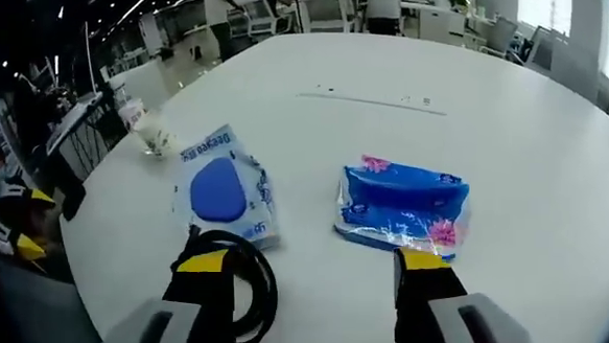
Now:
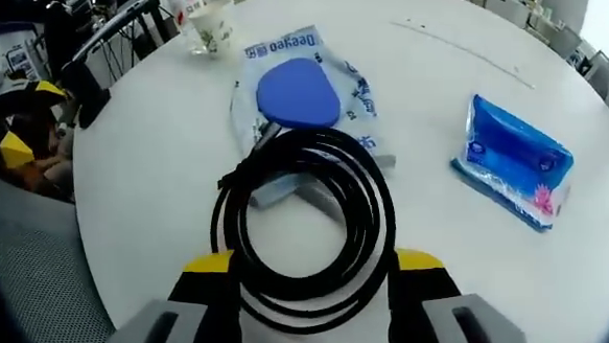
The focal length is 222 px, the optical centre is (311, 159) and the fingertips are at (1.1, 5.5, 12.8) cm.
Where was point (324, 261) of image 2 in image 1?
[243, 311]
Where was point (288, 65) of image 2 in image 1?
[211, 166]
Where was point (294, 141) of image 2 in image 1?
[209, 236]
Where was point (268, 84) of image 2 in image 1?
[197, 186]
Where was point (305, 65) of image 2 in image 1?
[222, 164]
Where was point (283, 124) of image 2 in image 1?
[206, 221]
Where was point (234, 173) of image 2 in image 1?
[177, 261]
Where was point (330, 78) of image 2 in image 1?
[239, 174]
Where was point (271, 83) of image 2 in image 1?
[199, 185]
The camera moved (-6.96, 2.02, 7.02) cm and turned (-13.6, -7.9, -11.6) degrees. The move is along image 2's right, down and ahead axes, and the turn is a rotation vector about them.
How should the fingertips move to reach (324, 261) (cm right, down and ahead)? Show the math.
In image 1: (243, 311)
Lens distortion: too large to triangulate
Depth by eye ≈ 12.8 cm
Right of the camera ≈ 0.8 cm
Down from the camera ≈ 6.4 cm
Offset = (right, down, depth) - fingertips = (0.8, 6.4, 12.8) - (1.1, 5.5, 12.8) = (-0.3, 0.9, 0.0) cm
If I closed now, would that point be between the fingertips? yes
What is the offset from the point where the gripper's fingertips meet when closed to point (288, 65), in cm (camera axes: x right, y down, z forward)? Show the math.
In image 1: (211, 166)
Lens distortion: too large to triangulate
Depth by eye ≈ 23.4 cm
Right of the camera ≈ -2.6 cm
Down from the camera ≈ -10.6 cm
Offset = (right, down, depth) - fingertips = (-2.6, -10.6, 23.4) - (1.1, 5.5, 12.8) = (-3.7, -16.1, 10.6) cm
If I closed now, would that point be between the fingertips? no
